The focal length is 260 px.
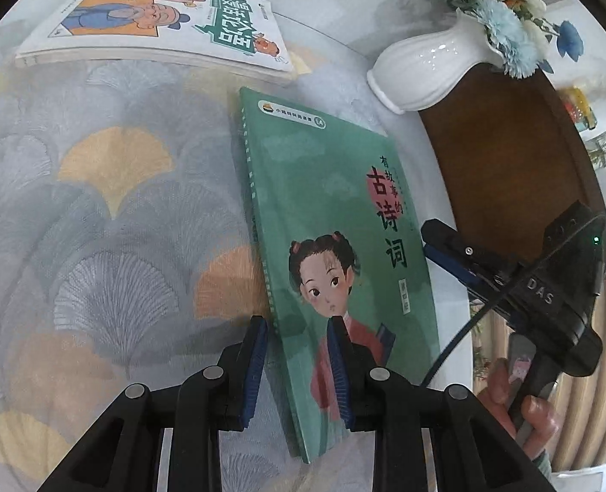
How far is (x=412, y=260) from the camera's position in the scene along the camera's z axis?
0.774 feet

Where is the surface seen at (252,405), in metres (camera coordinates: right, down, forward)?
(-0.017, 0.055, 0.077)

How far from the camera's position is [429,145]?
0.366 meters

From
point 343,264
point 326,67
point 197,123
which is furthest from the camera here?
point 326,67

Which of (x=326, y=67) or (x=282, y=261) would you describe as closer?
(x=282, y=261)

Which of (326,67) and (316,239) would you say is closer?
(316,239)

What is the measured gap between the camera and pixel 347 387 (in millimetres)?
78

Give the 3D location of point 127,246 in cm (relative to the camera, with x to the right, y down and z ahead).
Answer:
(-8.6, 0.0, 10.9)

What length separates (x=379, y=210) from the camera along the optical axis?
22.1cm

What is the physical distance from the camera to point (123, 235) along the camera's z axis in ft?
0.358

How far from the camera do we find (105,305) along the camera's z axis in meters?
0.096

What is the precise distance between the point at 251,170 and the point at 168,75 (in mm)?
101

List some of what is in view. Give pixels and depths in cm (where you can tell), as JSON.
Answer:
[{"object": "patterned cloth", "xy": [84, 184], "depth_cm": 9.9}, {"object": "white cartoon-covered book", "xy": [156, 17]}, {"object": "white vase", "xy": [422, 65], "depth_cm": 22.6}, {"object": "green book", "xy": [341, 210], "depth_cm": 19.2}]

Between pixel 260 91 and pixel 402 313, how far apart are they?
222 mm

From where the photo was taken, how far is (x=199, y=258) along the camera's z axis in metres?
0.131

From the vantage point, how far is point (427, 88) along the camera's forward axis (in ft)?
0.792

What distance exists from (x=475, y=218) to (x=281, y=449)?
0.358 metres

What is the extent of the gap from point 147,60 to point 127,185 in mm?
110
